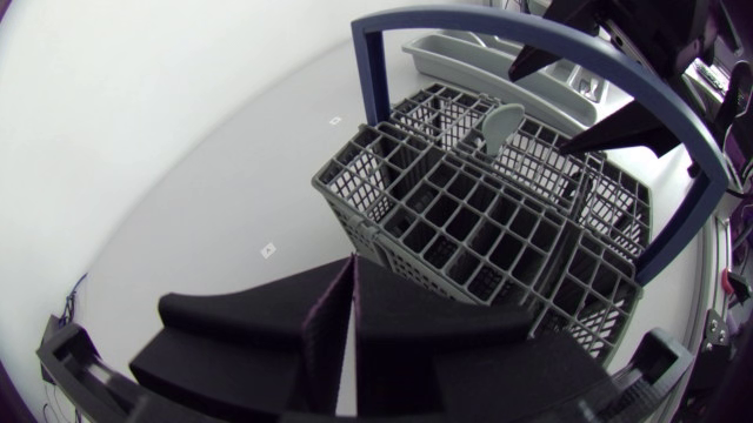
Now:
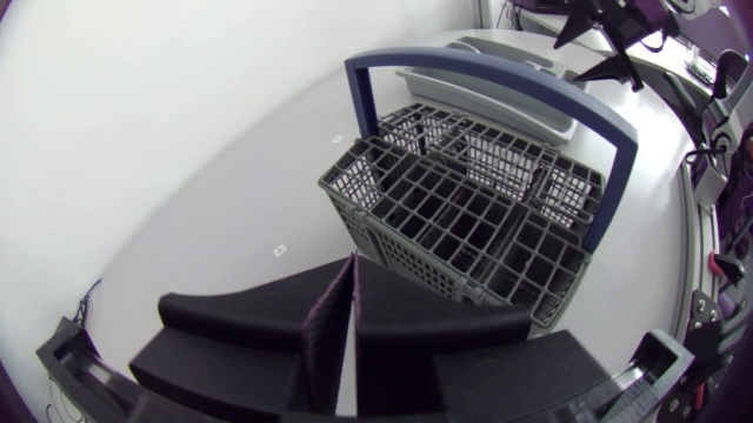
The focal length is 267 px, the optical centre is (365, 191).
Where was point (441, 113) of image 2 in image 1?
[466, 98]
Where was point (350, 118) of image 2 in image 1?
[350, 99]
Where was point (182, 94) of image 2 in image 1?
[167, 74]
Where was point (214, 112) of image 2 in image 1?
[202, 92]
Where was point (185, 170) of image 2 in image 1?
[171, 157]
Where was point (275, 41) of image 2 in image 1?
[270, 15]
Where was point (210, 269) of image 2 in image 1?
[194, 271]
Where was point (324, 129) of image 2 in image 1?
[322, 111]
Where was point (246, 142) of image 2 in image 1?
[236, 125]
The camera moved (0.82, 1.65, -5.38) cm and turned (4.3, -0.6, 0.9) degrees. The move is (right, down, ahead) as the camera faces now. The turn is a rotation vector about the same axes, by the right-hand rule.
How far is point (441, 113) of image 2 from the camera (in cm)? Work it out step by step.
Same point in image 1: (466, 98)
Lens distortion: too large to triangulate
Estimated depth: about 26.1 cm
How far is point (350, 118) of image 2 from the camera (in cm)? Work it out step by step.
Same point in image 1: (350, 99)
Lens distortion: small
With the camera's turn undone = (350, 99) rotated by (-4.3, 0.6, -0.9) degrees = (352, 121)
Disparity in y = 121 - 118 = 3 px, too small to triangulate
Estimated depth: about 52.9 cm
